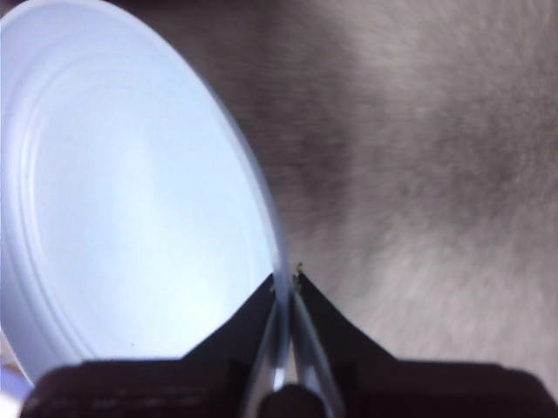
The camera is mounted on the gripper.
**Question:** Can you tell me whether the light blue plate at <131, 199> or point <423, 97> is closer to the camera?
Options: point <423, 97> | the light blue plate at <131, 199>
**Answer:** point <423, 97>

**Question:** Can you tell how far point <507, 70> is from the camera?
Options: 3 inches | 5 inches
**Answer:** 5 inches

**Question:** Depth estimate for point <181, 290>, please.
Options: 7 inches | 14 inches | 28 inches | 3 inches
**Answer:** 7 inches

